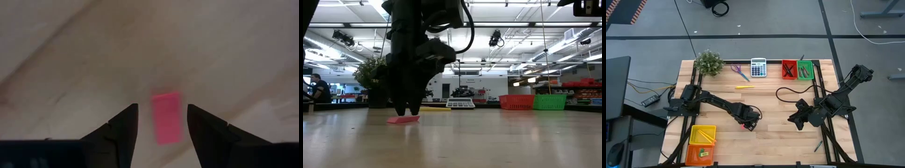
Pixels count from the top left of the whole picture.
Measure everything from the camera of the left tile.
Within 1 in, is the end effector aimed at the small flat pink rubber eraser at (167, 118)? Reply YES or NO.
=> YES
